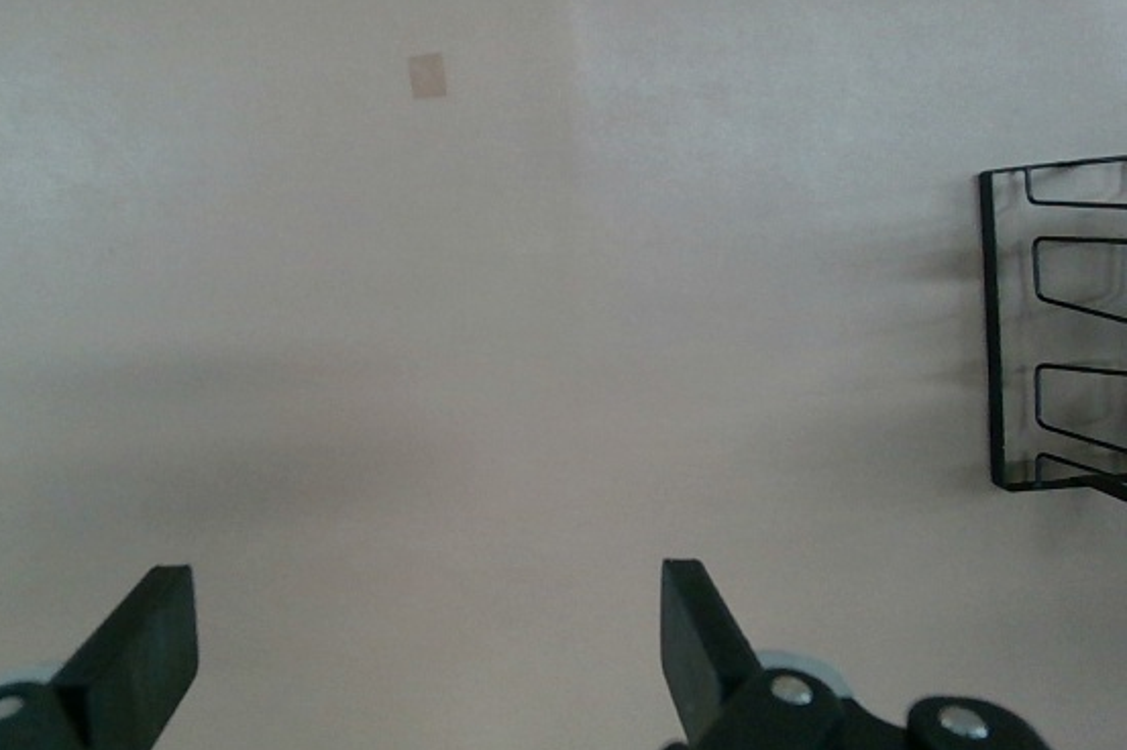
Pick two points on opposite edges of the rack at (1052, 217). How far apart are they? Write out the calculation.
Real span ≈ 22.8 cm
Edges: (1052, 164), (1052, 488)
Span in pixels = 488 - 164 = 324 px
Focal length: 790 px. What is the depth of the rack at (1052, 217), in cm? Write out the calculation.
Depth = focal length × real span / span in pixels = 790 × 22.8 / 324 = 55.6 cm
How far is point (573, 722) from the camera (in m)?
0.572
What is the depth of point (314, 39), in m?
0.539
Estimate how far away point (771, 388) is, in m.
0.553
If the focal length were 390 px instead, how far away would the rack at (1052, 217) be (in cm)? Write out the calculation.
Depth = focal length × real span / span in pixels = 390 × 22.8 / 324 = 27.4 cm
